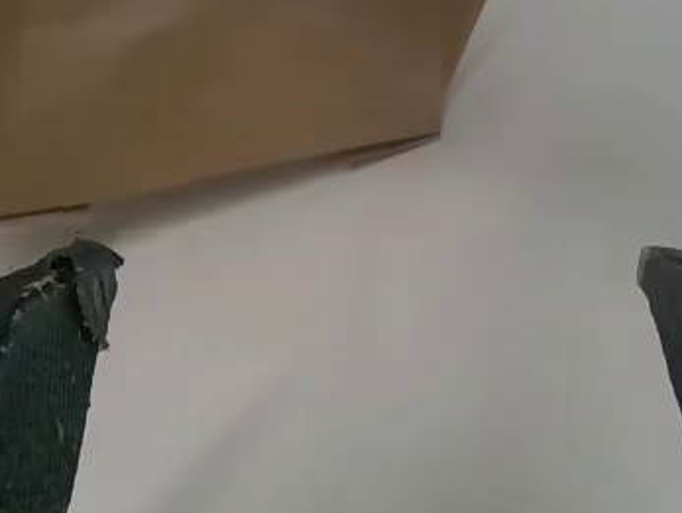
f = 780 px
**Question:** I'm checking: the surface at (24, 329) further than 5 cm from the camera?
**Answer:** Yes

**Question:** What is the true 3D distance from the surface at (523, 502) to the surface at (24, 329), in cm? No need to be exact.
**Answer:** That's roughly 17 cm.

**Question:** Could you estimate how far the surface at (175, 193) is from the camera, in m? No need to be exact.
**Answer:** Estimated at 0.32 m.

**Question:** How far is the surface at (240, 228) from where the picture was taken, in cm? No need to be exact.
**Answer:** It's roughly 31 cm from the lens.

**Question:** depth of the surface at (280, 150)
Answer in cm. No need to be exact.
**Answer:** It's about 30 cm away.

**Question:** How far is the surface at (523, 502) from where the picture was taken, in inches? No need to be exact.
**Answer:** I'd estimate 8 in.

